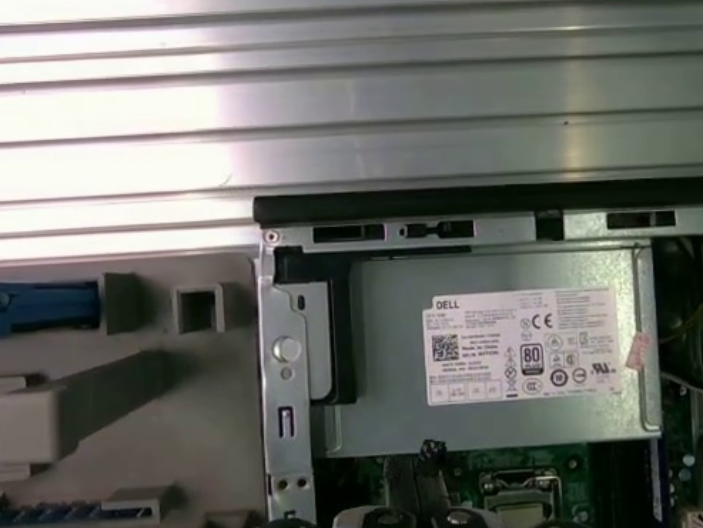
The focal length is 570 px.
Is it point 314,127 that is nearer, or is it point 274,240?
point 274,240

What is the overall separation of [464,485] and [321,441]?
17.5 cm

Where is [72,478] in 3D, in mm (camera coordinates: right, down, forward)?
(-181, 139, 373)

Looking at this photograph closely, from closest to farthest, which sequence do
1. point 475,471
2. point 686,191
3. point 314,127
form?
point 686,191
point 475,471
point 314,127

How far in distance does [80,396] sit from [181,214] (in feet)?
0.50

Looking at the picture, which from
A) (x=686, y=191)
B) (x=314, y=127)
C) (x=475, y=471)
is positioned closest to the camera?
(x=686, y=191)

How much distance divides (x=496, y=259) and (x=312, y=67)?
0.740 feet

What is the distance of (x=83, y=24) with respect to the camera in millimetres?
386

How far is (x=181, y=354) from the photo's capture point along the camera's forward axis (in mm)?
375

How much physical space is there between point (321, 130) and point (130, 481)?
0.860 feet

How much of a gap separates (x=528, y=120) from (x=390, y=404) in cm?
24.5

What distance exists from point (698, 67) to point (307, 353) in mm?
350

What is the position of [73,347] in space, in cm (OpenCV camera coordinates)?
(-18.1, 5.4, 37.4)

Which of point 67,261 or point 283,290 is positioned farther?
point 67,261

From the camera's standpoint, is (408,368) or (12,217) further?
(12,217)

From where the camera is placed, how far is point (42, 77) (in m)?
0.39

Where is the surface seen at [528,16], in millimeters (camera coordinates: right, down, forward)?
(122, -170, 379)

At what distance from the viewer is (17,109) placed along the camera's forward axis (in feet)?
1.27

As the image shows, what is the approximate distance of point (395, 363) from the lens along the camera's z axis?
8.61 inches

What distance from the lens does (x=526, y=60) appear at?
379mm

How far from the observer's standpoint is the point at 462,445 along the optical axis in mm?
218

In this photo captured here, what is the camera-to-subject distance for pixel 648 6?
0.38 metres

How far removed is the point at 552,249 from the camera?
8.60 inches
